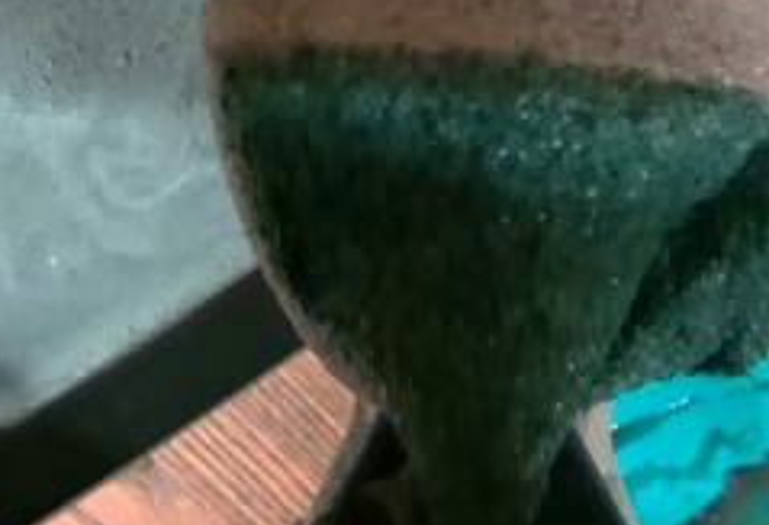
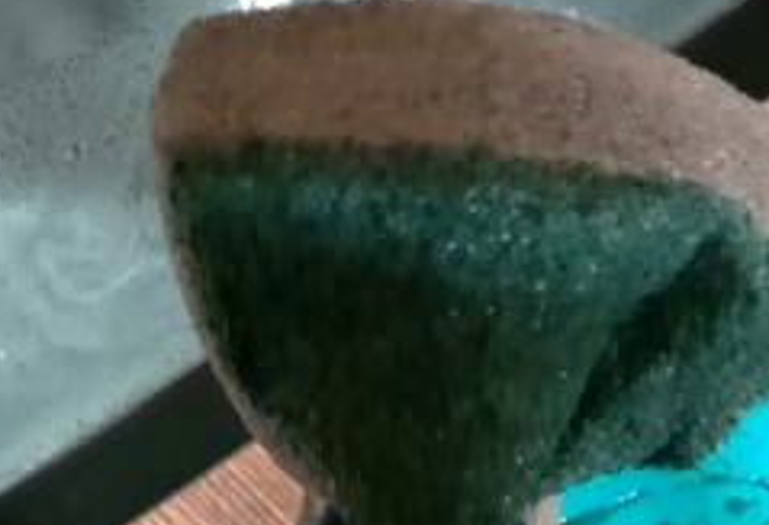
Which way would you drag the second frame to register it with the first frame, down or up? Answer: up
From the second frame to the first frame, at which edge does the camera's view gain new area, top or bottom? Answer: bottom
